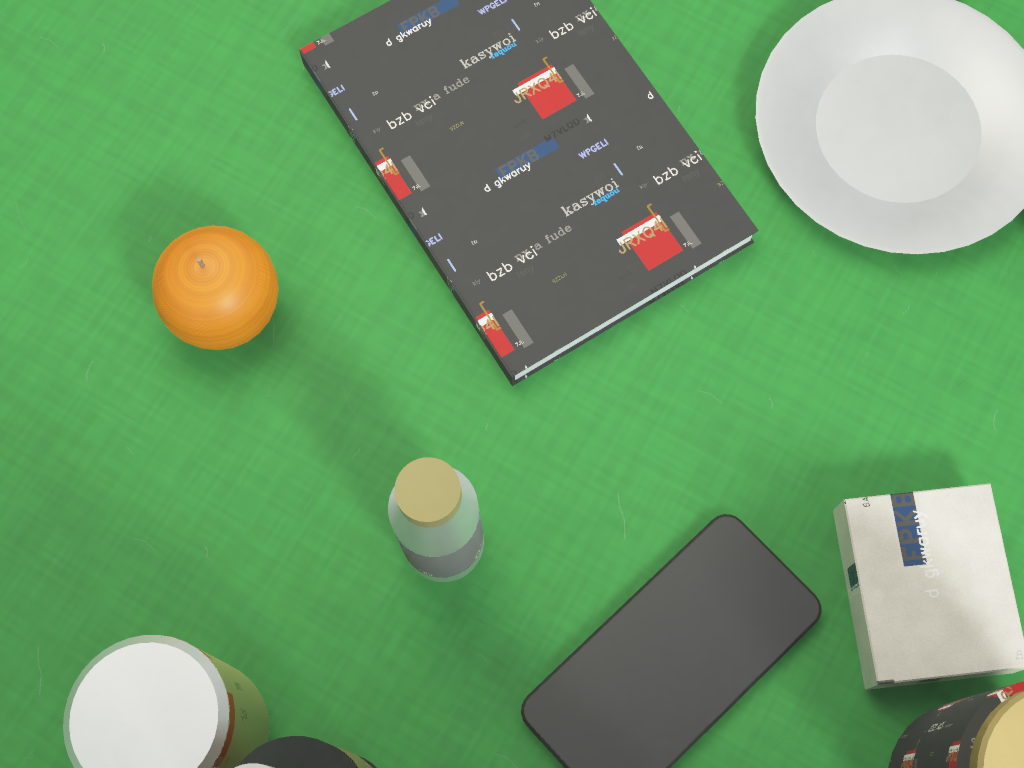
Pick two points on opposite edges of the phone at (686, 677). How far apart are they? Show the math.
Physical size ≈ 7.5 cm
Opposite edges: (620, 608), (722, 715)
Size in pixels = sqrt((722 - 620)^2 + (715 - 608)^2) = 148 px
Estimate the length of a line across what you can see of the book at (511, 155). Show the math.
Physical size ≈ 16.4 cm
Opposite edges: (407, 223), (641, 71)
Size in pixels = sqrt((641 - 407)^2 + (223 - 71)^2) = 279 px
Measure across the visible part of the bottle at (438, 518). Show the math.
Physical size ≈ 4.2 cm
Opposite edges: (393, 528), (479, 511)
Size in pixels = sqrt((479 - 393)^2 + (528 - 511)^2) = 88 px
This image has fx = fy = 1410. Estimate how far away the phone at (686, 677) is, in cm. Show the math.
Distance = focal length * physical size / size in pixels = 1410 * 7.5 / 148 = 71.5 cm
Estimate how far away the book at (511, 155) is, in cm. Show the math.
Distance = focal length * physical size / size in pixels = 1410 * 16.4 / 279 = 82.9 cm
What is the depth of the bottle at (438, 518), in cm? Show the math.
Distance = focal length * physical size / size in pixels = 1410 * 4.2 / 88 = 67.3 cm
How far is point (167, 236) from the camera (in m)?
0.81
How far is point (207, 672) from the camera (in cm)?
63.0
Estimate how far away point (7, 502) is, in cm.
76.7
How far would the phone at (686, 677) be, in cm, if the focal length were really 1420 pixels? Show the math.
Distance = focal length * physical size / size in pixels = 1420 * 7.5 / 148 = 72.0 cm
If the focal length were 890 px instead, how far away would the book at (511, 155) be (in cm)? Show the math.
Distance = focal length * physical size / size in pixels = 890 * 16.4 / 279 = 52.3 cm
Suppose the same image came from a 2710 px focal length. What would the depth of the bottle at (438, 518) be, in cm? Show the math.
Distance = focal length * physical size / size in pixels = 2710 * 4.2 / 88 = 129.3 cm
